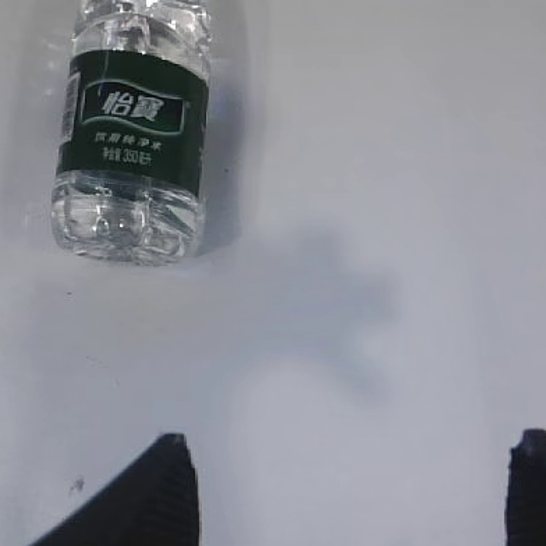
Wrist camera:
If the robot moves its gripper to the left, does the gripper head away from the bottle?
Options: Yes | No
No

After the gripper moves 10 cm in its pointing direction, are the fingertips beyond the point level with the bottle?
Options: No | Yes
No

